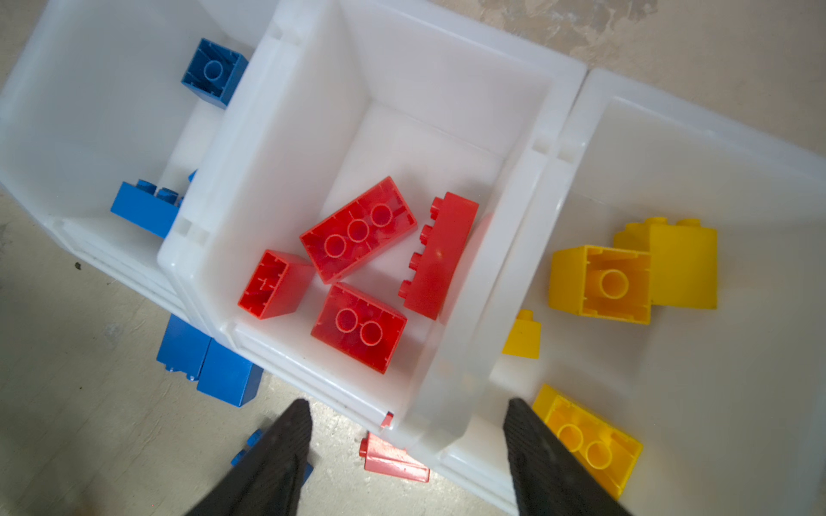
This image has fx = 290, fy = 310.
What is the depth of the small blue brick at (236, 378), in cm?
17.9
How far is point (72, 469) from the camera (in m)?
0.203
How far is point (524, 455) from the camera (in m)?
0.081
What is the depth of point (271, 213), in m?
0.150
